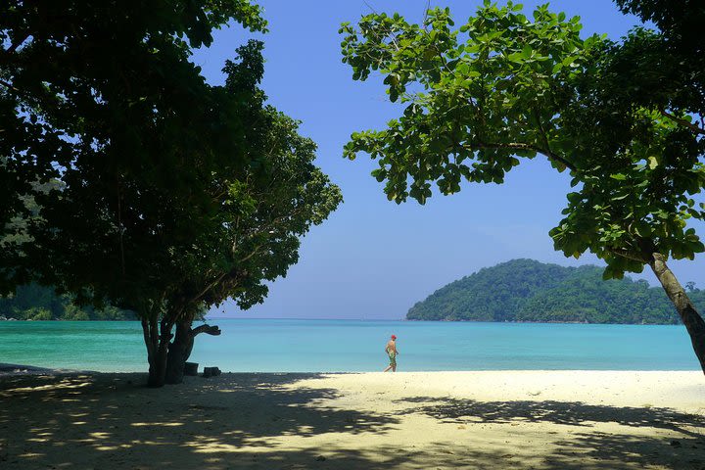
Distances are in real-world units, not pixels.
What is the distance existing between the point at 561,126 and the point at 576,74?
4.34 feet

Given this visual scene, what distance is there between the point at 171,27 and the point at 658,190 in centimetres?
676

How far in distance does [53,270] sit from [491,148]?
9.09 m

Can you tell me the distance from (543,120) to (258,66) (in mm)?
7383

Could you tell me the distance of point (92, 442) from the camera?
25.4 feet

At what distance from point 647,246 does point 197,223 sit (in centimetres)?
751

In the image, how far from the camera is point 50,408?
35.7 feet

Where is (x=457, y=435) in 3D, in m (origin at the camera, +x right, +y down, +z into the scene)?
(1.55, 2.95, 8.42)

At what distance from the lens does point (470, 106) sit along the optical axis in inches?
373

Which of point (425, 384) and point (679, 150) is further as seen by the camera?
point (425, 384)

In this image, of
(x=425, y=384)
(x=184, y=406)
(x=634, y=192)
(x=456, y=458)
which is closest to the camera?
(x=456, y=458)

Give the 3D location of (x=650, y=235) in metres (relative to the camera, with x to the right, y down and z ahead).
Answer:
(4.52, 0.01, 8.68)

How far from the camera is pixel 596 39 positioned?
372 inches

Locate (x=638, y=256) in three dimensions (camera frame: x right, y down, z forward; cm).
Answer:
(467, 34, 933)

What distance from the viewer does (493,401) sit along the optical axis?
42.3ft

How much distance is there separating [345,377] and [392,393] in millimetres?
4440

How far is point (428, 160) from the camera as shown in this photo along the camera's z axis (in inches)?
407

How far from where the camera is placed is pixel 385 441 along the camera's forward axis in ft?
25.9

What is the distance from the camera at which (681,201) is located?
8.92 m

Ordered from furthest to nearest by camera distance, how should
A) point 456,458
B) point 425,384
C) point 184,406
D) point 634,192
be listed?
point 425,384, point 184,406, point 634,192, point 456,458

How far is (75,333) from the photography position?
70188mm

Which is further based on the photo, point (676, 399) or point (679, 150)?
point (676, 399)

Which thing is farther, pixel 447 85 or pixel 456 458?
pixel 447 85
